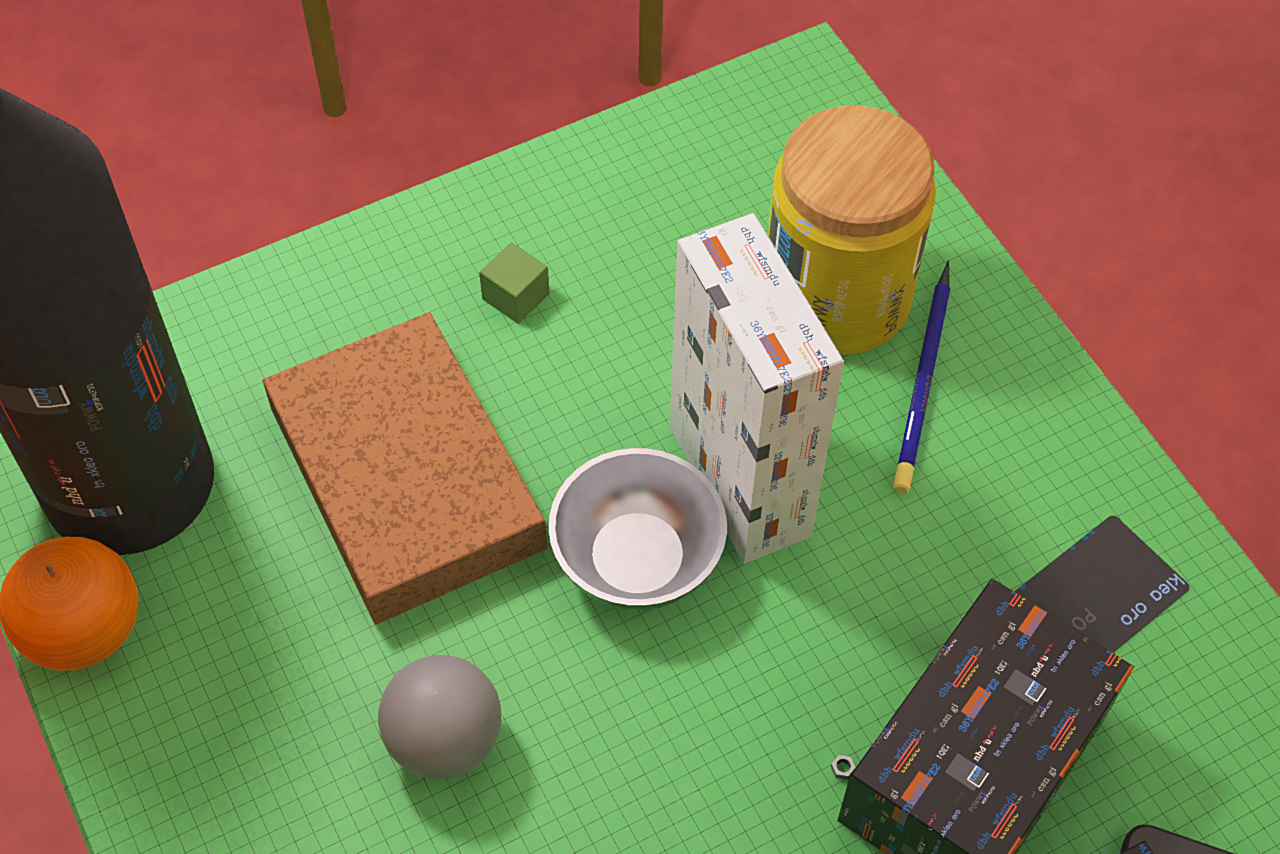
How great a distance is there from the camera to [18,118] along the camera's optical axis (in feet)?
2.372

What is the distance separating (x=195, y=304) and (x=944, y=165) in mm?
1345

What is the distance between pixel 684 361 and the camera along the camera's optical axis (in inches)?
35.56

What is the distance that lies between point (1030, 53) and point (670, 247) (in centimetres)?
137.9

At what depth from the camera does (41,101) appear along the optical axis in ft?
7.334

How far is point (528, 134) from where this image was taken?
87.21 inches

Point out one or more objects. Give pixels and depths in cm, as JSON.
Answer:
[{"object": "jar", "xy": [854, 220], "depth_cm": 90.4}, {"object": "card", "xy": [1106, 585], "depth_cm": 93.1}]

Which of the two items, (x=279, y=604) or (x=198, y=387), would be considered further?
(x=198, y=387)

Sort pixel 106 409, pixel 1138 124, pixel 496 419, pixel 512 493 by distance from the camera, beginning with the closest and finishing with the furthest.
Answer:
1. pixel 106 409
2. pixel 512 493
3. pixel 496 419
4. pixel 1138 124

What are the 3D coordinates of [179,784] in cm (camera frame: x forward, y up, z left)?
(87.4, -16.7, 21.5)

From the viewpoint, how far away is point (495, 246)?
1038 millimetres

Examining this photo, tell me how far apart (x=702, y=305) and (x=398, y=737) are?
0.778ft

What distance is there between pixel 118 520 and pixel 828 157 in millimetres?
390

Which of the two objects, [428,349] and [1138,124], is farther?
[1138,124]

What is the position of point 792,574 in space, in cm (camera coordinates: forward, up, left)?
(93.4, -7.4, -7.6)

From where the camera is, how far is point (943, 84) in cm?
226.1

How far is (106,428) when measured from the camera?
84.3 centimetres

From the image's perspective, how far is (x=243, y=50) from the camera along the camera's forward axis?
2.281 metres
